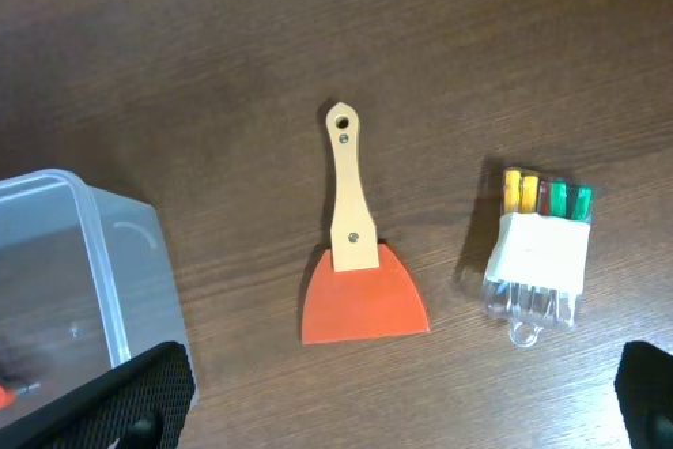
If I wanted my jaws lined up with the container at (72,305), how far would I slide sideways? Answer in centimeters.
Left: 26.2 centimeters.
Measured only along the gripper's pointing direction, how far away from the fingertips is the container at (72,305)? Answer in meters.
About 0.211 meters.
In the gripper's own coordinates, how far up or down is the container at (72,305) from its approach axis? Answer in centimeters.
Down: 14.9 centimeters.
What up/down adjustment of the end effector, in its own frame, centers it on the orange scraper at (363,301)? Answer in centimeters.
Down: 13.6 centimeters.
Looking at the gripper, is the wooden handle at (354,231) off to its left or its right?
Left.
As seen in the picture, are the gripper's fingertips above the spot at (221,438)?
Yes.
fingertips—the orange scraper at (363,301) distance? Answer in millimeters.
About 246 millimeters.
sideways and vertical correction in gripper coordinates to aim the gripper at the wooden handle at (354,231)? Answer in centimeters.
Left: 3.4 centimeters, down: 8.8 centimeters.
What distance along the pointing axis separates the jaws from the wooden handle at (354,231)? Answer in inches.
About 8.8 inches.
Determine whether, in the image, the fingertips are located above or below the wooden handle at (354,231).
Below.
